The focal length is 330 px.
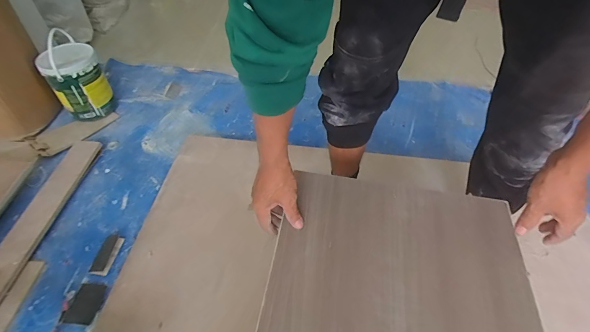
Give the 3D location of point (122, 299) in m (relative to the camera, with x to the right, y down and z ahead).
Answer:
(-0.392, 0.302, 0.753)

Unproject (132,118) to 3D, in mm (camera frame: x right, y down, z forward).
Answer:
(-576, -169, 1178)

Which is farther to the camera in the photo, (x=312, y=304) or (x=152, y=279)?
(x=152, y=279)

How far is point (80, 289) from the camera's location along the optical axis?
80.0 cm

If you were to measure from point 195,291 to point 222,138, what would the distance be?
1.608ft

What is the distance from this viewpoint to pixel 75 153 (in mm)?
1044

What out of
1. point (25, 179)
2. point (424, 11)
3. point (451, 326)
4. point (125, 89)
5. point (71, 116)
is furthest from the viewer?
point (125, 89)

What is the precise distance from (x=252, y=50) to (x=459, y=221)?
44.8cm

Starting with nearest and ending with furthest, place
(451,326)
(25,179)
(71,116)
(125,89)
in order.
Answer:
(451,326) < (25,179) < (71,116) < (125,89)

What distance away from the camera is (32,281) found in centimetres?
80.0

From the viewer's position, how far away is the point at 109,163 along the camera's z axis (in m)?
1.042

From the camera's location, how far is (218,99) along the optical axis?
1255 mm

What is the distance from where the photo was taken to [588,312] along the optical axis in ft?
2.413

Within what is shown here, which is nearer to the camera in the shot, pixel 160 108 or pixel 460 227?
pixel 460 227

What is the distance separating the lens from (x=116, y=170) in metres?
1.029

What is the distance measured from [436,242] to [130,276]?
2.232ft

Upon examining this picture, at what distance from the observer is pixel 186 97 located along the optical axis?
1258mm

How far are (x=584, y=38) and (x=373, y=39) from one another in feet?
0.967

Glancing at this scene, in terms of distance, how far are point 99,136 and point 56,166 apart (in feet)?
0.510

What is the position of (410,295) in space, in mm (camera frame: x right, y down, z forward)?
(171, 193, 495)

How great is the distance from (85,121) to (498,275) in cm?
125.2

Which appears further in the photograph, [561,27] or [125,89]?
[125,89]

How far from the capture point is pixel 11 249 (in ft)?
2.686
